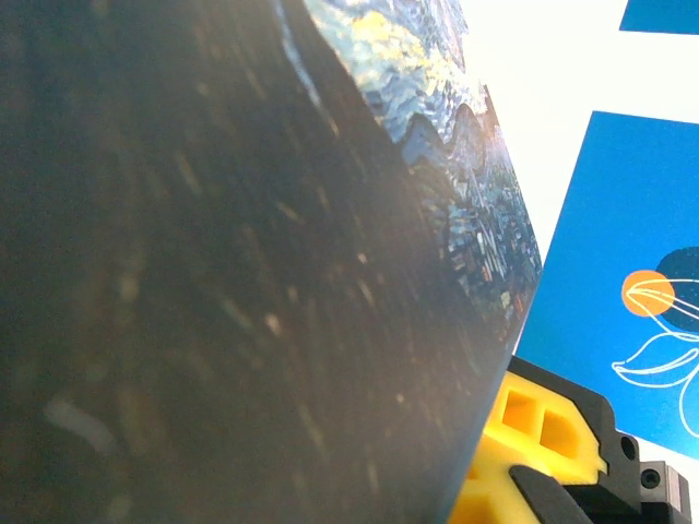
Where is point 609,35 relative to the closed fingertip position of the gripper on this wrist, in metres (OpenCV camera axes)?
(0.361, -0.350, 0.500)

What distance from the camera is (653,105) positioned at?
22.48 inches

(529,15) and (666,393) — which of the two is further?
(529,15)

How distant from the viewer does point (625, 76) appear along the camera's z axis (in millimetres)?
585

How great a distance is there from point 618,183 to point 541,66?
0.674 ft

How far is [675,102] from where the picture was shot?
22.12 inches

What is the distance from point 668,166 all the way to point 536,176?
162 mm

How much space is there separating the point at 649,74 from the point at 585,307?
326mm

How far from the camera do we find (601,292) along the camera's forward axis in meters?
0.591

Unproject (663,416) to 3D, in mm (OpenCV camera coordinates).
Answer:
(412, 204, 559)

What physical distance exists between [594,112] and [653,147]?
89 millimetres

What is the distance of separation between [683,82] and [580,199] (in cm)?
19.0

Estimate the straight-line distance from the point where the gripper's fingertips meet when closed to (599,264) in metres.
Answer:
0.607

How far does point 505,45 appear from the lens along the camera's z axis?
56.5cm

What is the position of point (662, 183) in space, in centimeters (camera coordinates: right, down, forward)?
(41.5, -10.3, 56.5)

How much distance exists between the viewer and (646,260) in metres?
0.571

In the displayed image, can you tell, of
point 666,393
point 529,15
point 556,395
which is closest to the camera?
point 556,395

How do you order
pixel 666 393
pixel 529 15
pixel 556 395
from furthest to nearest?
pixel 529 15 → pixel 666 393 → pixel 556 395

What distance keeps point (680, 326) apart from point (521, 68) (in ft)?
1.380

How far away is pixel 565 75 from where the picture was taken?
0.613 m

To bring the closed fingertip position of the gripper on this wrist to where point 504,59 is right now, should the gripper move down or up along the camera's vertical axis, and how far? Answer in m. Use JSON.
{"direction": "up", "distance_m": 0.311}

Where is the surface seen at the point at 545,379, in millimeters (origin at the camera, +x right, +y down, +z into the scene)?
(56, 34, 122)

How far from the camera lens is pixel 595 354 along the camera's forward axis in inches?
23.31

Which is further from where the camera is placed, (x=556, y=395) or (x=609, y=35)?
(x=609, y=35)

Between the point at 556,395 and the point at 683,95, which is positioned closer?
the point at 556,395

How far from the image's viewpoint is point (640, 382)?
0.570 m
